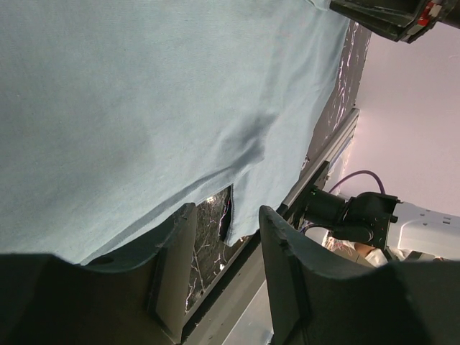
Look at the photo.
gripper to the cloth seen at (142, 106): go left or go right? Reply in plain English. For alignment with the cloth seen at (142, 106), the direction of travel is left.
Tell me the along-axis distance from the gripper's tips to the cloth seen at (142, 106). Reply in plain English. Along the gripper's pointing direction, the cloth seen at (142, 106) lies ahead of the fingertips by 0.047 meters.
